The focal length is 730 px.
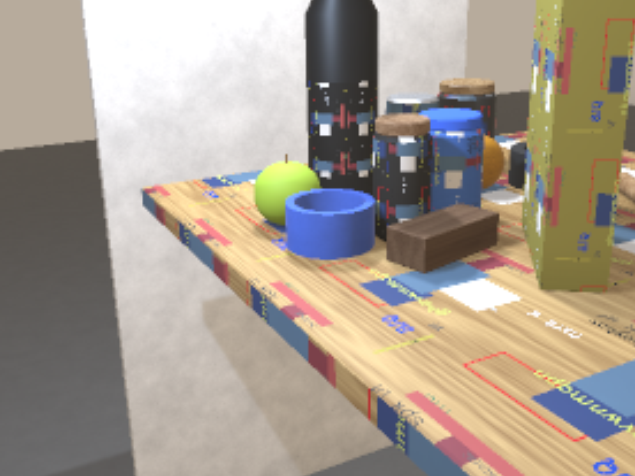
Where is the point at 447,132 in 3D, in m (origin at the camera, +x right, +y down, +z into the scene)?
(0.145, -0.118, 0.802)

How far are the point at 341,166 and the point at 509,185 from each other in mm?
256

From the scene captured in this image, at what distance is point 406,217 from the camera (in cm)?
75.9

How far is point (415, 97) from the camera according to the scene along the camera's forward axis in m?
1.02

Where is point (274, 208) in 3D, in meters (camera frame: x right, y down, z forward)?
(-0.047, -0.034, 0.808)

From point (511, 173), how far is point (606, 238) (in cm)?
35.9

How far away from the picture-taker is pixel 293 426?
154.8 centimetres

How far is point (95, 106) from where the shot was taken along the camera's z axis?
1.17m

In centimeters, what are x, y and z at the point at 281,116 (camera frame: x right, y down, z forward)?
(-6.4, -22.5, 132.5)

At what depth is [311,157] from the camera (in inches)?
35.37

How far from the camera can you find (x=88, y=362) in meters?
2.10

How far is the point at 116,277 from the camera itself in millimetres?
1266

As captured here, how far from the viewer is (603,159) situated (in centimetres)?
60.7

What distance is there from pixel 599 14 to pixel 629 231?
30.9 centimetres

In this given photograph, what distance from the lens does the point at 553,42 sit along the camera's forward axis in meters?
0.62
